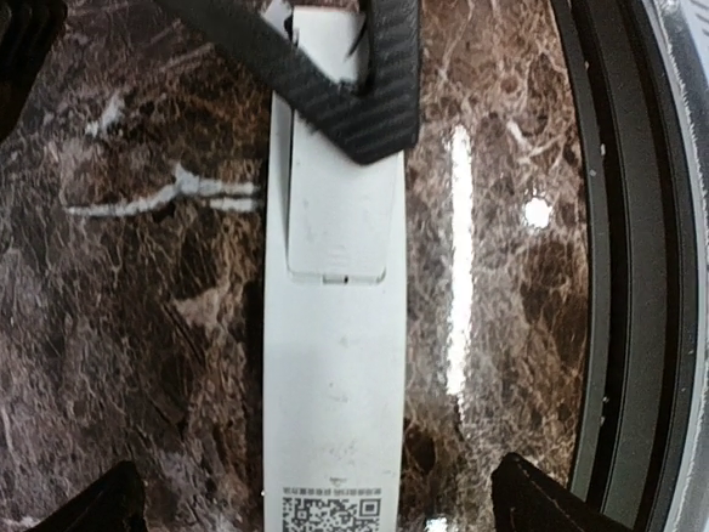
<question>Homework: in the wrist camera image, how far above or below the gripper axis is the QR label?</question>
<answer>Down 0.013 m.</answer>
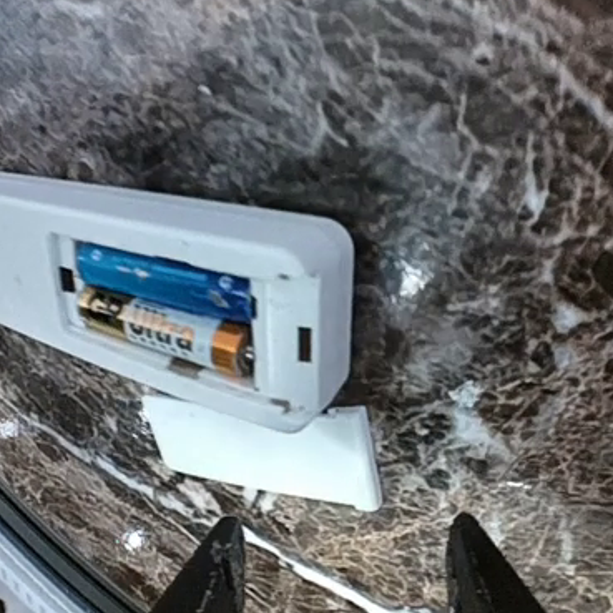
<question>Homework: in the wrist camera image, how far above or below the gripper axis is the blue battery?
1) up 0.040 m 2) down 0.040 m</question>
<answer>1</answer>
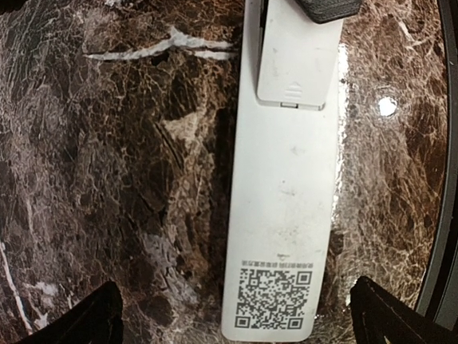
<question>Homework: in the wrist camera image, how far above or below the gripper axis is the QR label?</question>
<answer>Up 0.006 m.</answer>
